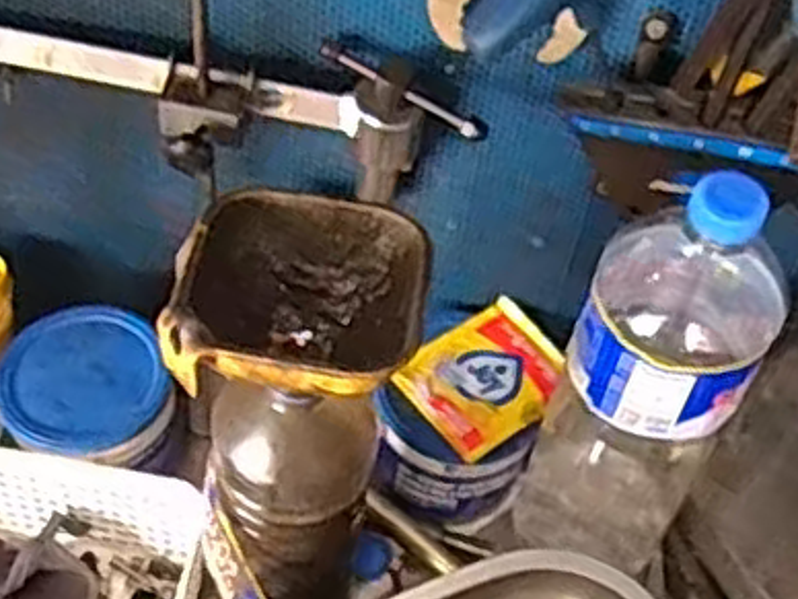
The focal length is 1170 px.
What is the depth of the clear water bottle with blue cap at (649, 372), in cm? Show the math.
Endpoints: (738, 171), (597, 560)
Physical size ≈ 22.3 cm
Apparent size = √((738 - 597)² + (560 - 171)²) = 414 px
Depth = focal length × physical size / apparent size = 1170 × 22.3 / 414 = 63.0 cm
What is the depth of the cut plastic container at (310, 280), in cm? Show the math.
Endpoints: (157, 317), (424, 317)
Physical size ≈ 10.6 cm
Apparent size = 424 - 157 = 267 px
Depth = focal length × physical size / apparent size = 1170 × 10.6 / 267 = 46.4 cm
